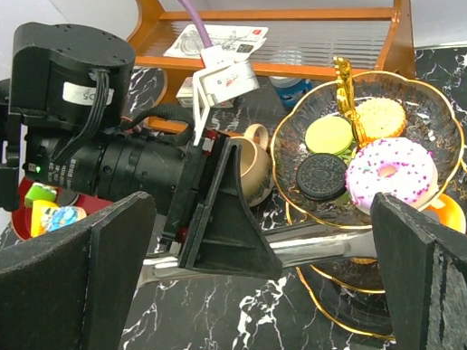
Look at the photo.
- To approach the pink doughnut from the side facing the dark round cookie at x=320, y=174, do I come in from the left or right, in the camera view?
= left
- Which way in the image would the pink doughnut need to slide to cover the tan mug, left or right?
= left
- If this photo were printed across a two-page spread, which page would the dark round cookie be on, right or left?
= right
